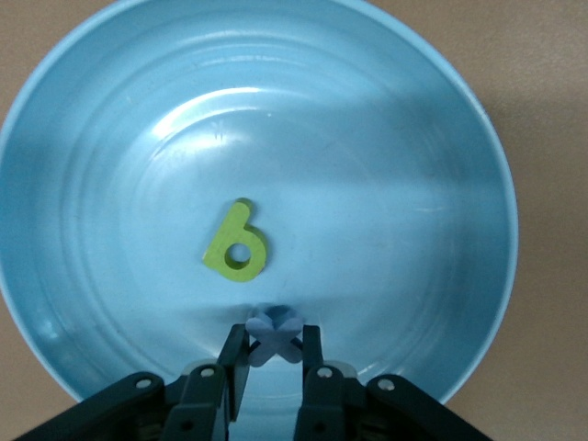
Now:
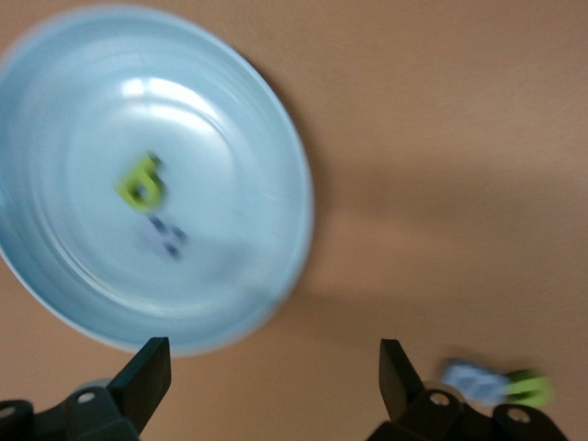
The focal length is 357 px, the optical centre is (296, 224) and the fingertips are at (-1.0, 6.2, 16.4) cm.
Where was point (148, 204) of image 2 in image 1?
[252, 267]
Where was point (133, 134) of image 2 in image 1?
[208, 178]
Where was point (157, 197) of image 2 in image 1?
[263, 254]
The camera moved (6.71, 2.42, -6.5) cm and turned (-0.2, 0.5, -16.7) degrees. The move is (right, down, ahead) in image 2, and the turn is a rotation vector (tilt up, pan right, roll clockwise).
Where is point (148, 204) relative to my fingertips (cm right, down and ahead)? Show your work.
Same point in image 1: (252, 267)
Lens distortion: small
With the camera's turn undone = (252, 267) rotated by (0.2, -0.5, 16.7) degrees = (239, 251)
Parallax in x = 239 − 148 = 91 px
Pixels from centre = 239 − 296 = -57 px
Depth = (focal length × move right − pixels from centre × move ahead) ÷ parallax = (357 × 6.71 − (-57) × (-6.5)) ÷ 91 = (2395.47 − 370.5) ÷ 91 = 2024.97 ÷ 91 = 22.3 cm
Right of the camera = (x − centre x) × depth ÷ focal length = (148 − 296) × 22.3 ÷ 357 = -9.2 cm
Down from the camera = (y − centre y) × depth ÷ focal length = (204 − 224) × 22.3 ÷ 357 = -1.2 cm
Offset = (right, down, depth) − fingertips = (-9.2, -1.2, 22.3) − (-1.0, 6.2, 16.4) = (-8.2, -7.4, 5.9) cm
Between the fingers? no
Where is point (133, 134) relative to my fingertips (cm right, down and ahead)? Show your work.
Same point in image 1: (208, 178)
Lens distortion: small
With the camera's turn undone = (208, 178) rotated by (0.2, -0.5, 16.7) degrees = (222, 153)
Parallax in x = 222 − 133 = 89 px
Pixels from centre = 222 − 296 = -74 px
Depth = (focal length × move right − pixels from centre × move ahead) ÷ parallax = (357 × 6.71 − (-74) × (-6.5)) ÷ 89 = (2395.47 − 481) ÷ 89 = 1914.47 ÷ 89 = 21.5 cm
Right of the camera = (x − centre x) × depth ÷ focal length = (133 − 296) × 21.5 ÷ 357 = -9.8 cm
Down from the camera = (y − centre y) × depth ÷ focal length = (134 − 224) × 21.5 ÷ 357 = -5.4 cm
Offset = (right, down, depth) − fingertips = (-9.8, -5.4, 21.5) − (-1.0, 6.2, 16.4) = (-8.8, -11.6, 5.1) cm
Between the fingers? no
